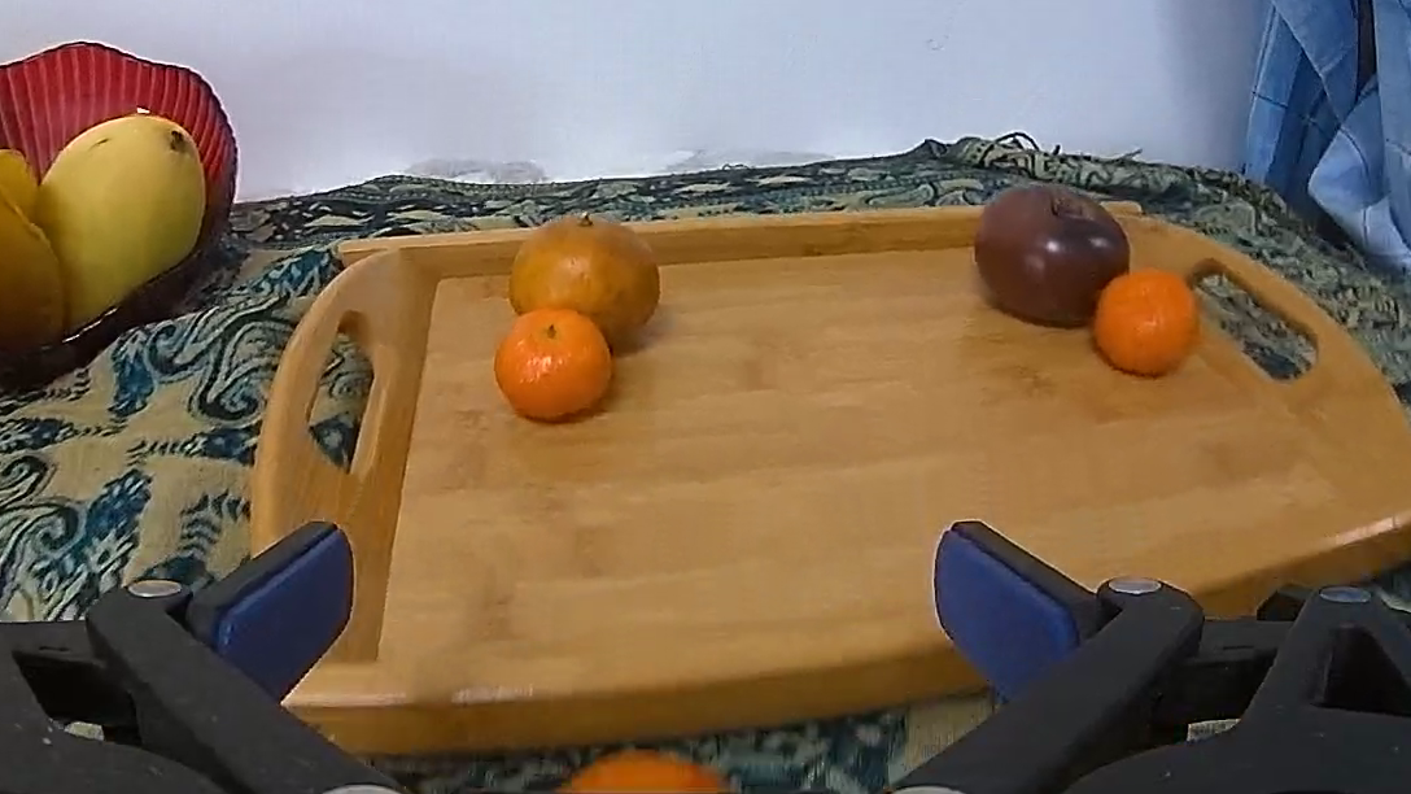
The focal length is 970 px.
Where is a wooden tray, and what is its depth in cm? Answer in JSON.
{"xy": [708, 553], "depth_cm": 25.2}
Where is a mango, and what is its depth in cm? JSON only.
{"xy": [125, 195], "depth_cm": 36.3}
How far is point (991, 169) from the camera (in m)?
0.581
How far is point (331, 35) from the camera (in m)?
0.596
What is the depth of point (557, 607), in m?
0.233
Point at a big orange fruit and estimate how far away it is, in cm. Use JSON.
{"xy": [550, 360], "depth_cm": 29.6}
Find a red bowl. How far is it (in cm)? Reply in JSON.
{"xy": [53, 96], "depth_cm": 46.5}
